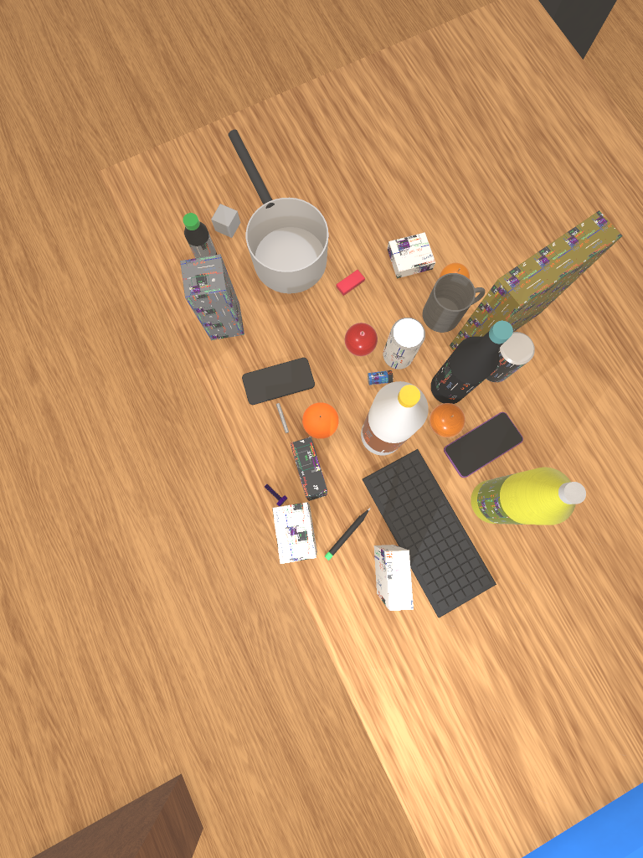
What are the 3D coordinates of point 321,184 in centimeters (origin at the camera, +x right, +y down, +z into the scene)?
(-0.1, -56.9, 107.7)

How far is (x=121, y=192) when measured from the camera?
1.073 metres

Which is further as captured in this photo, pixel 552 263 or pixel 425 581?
pixel 425 581

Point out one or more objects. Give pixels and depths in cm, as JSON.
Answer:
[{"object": "block", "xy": [225, 220], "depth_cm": 101.1}, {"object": "bottle", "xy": [393, 417], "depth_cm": 70.0}]

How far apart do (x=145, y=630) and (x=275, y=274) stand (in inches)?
53.63

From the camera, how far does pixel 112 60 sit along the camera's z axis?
2.124 meters

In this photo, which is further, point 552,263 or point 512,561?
point 512,561

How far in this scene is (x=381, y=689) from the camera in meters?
0.869

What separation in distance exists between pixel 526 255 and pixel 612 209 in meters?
0.238

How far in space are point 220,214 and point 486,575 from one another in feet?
3.069

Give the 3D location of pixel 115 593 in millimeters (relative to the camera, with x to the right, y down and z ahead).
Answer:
(-745, 597, 1674)

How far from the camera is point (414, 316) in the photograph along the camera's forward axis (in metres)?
1.014

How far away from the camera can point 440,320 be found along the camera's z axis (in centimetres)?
95.4

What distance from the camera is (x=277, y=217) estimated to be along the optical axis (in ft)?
3.323

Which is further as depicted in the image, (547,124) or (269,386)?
(547,124)

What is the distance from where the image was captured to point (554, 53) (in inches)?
45.22

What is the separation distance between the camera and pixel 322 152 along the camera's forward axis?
3.588 feet

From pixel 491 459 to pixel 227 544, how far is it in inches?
43.12
